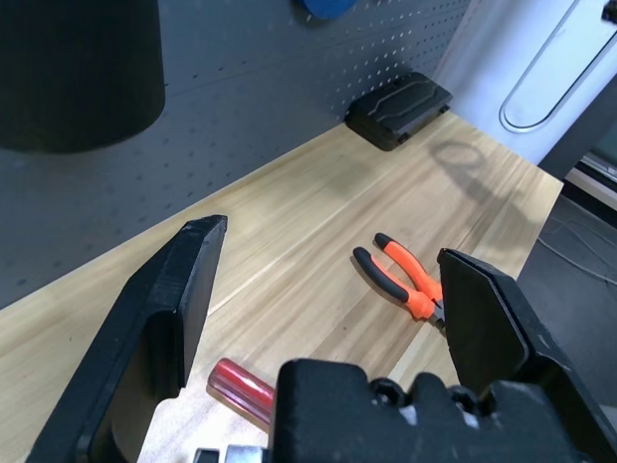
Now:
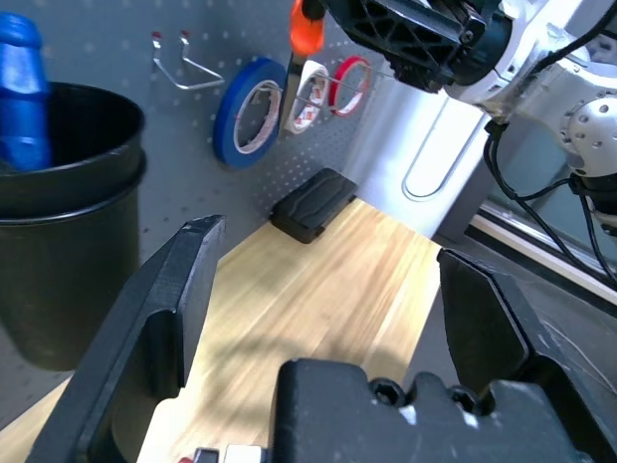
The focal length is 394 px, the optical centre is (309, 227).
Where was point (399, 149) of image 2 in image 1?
[503, 66]
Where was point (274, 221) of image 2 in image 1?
[349, 123]
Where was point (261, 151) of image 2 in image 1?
[349, 1]
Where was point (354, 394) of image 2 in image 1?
on the gripper
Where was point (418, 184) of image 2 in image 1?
[520, 112]
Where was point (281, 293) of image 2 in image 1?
[353, 199]
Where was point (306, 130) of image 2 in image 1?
[401, 2]
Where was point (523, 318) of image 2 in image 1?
on the gripper
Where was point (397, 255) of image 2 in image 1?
[496, 176]
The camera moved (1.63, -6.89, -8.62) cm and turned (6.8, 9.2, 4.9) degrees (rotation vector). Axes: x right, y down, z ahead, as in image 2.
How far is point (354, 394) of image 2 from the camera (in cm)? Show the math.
Match in image 1: it moves with the camera, so can't triangulate
Estimated depth ≈ 6.1 cm
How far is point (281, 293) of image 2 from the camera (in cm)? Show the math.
Match in image 1: (353, 199)
Lens distortion: small
Corrected for the turn = (353, 199) rotated by (-6.8, -9.2, -4.9) degrees = (289, 245)
Parallax in y = 245 - 293 = -48 px
Pixels from centre = 245 - 227 = 18 px
Depth = (focal length · move down - pixels from centre · move ahead) / parallax = (394 · (-6.89) - 18 · (-8.62)) / (-48) = (-2714.66 - (-155.16)) / (-48) = -2559.5 / (-48) = 53.3 cm
